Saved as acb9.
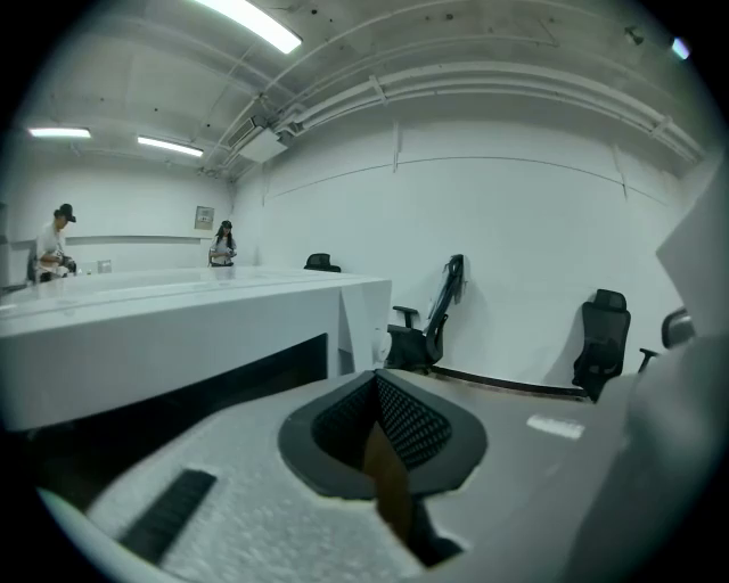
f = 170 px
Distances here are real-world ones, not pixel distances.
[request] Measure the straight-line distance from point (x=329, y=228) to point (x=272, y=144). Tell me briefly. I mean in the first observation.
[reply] Going straight from point (x=329, y=228) to point (x=272, y=144) covers 1.84 metres.
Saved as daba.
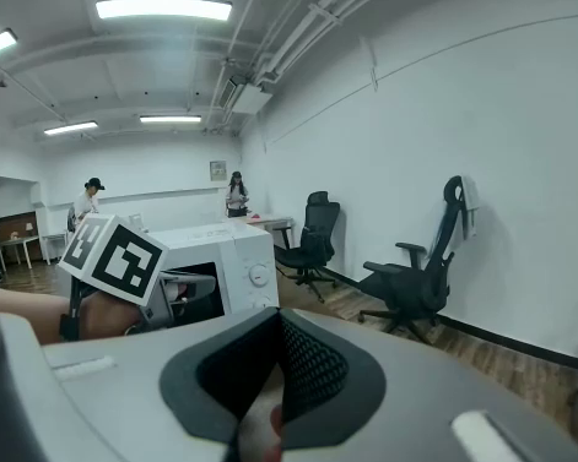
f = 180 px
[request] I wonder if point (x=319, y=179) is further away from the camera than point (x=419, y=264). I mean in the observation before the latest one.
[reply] yes
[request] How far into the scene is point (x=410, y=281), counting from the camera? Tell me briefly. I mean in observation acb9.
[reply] Along the camera's viewing axis, point (x=410, y=281) is 1.69 metres out.
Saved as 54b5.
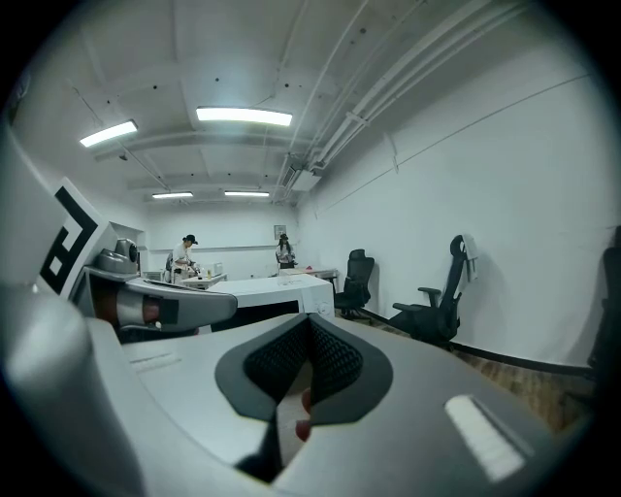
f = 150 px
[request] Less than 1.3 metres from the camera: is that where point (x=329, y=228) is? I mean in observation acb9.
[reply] no
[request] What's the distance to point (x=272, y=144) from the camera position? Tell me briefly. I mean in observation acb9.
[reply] Along the camera's viewing axis, point (x=272, y=144) is 2.04 metres out.
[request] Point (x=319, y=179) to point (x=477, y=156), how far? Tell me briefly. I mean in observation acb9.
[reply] Straight-line distance, point (x=319, y=179) to point (x=477, y=156): 1.99 metres.
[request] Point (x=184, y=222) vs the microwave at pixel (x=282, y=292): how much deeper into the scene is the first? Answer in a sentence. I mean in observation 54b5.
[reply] Measured from the camera, point (x=184, y=222) sits behind the microwave at pixel (x=282, y=292) by 3.91 metres.
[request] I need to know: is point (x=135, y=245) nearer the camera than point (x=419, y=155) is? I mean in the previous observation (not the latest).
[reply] yes
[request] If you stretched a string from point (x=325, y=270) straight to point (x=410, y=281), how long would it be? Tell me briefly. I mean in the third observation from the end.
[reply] Straight-line distance, point (x=325, y=270) to point (x=410, y=281): 0.95 metres.
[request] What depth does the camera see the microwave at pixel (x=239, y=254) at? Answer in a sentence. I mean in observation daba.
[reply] The photo places the microwave at pixel (x=239, y=254) at a depth of 0.37 metres.
